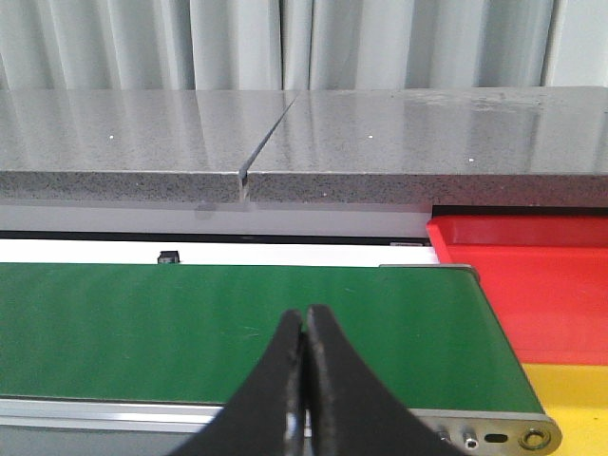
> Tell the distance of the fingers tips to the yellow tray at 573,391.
297 mm
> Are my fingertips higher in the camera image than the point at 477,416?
yes
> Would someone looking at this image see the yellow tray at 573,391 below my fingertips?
yes
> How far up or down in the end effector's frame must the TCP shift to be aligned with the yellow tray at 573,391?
159 mm down
